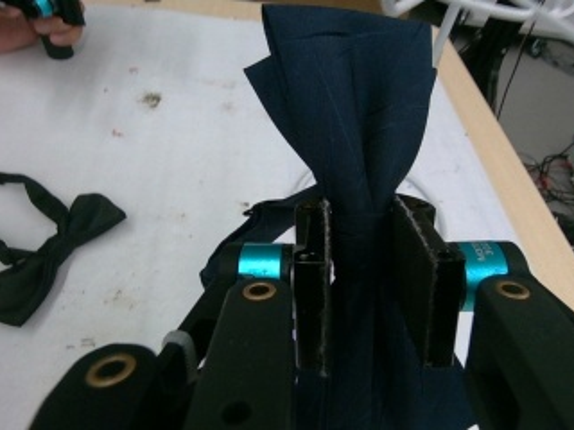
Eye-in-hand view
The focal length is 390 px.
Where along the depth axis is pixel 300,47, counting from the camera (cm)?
9.1

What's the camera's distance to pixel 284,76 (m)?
0.091

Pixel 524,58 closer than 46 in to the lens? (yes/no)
No

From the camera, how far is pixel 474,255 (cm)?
7.6

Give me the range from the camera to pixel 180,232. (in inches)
12.0

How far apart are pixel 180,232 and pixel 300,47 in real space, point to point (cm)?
23.6

